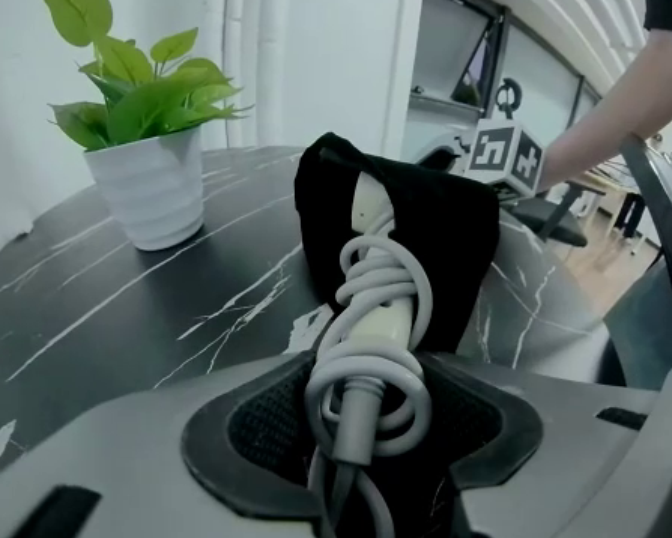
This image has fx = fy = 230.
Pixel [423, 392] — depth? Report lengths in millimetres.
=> approximately 87 mm
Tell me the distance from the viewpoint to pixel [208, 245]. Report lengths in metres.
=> approximately 0.195 m
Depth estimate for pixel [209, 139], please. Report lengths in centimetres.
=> approximately 61.6 cm
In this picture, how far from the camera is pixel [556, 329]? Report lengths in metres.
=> approximately 0.130 m
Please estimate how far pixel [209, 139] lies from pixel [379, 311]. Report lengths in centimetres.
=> approximately 79.2 cm
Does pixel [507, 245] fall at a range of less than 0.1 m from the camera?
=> no
